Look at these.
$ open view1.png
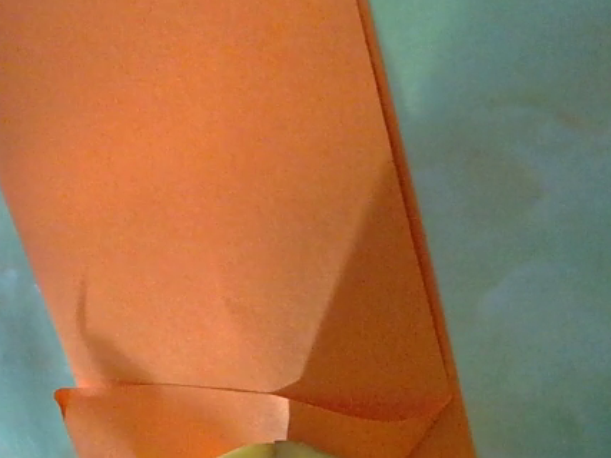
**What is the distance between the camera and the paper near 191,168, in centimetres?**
8.5 cm

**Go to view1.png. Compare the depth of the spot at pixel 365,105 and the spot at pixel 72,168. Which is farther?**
The spot at pixel 72,168

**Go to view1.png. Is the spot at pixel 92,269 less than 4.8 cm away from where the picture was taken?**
Nope

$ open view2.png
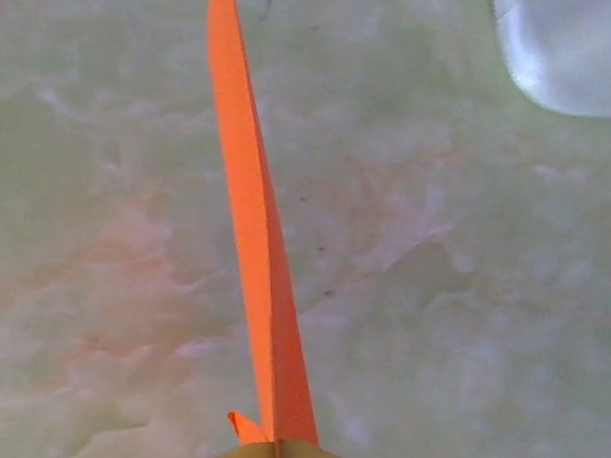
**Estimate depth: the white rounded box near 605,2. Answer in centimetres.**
25.4 cm

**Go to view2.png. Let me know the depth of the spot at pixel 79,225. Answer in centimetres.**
20.1 cm

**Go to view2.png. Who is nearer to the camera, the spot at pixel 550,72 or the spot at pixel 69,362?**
The spot at pixel 69,362

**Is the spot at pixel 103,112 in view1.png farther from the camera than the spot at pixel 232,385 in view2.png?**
Nope

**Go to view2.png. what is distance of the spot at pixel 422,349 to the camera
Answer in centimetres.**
25.0 cm

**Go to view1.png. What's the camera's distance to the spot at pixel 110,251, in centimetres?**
10.6 cm

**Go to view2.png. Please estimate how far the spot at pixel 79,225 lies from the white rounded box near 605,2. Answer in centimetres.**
24.1 cm

